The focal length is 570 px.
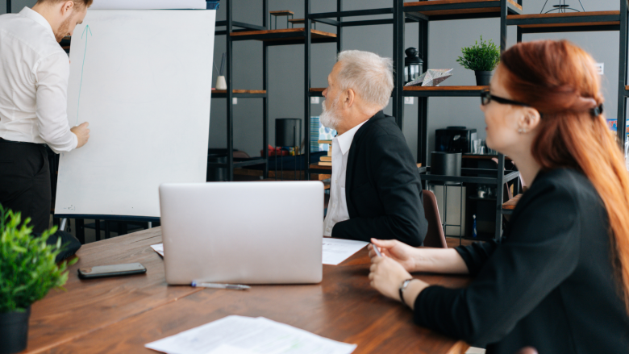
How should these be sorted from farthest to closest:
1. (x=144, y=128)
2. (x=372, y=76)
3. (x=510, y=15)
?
(x=510, y=15) > (x=144, y=128) > (x=372, y=76)

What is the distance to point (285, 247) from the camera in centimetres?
131

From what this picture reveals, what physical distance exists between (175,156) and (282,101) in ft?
16.7

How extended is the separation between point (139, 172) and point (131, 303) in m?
1.44

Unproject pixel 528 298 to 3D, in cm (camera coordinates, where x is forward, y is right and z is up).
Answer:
(102, 38, -22)

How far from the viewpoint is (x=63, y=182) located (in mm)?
2584

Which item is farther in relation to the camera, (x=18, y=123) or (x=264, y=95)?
(x=264, y=95)

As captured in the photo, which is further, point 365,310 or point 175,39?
point 175,39

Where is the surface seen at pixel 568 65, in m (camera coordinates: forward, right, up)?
(1.11, 0.49, 0.21)

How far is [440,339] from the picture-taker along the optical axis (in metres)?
1.05

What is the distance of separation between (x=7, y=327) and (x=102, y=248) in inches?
30.7

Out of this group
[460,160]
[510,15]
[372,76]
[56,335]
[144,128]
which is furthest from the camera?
[460,160]

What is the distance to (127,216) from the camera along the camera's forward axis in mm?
2547

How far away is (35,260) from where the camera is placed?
2.86 ft

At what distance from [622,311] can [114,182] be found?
6.92ft

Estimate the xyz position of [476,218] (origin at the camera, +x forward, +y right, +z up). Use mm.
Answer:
(5277, 1488, -377)

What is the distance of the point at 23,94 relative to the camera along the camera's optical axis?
2.29 meters

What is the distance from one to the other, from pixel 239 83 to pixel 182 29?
17.5 feet

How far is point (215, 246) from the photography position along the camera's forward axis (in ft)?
4.24

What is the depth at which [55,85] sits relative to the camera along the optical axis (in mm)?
2266

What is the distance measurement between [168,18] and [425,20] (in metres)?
1.80

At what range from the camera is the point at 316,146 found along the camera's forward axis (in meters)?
6.89

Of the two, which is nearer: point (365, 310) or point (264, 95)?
point (365, 310)
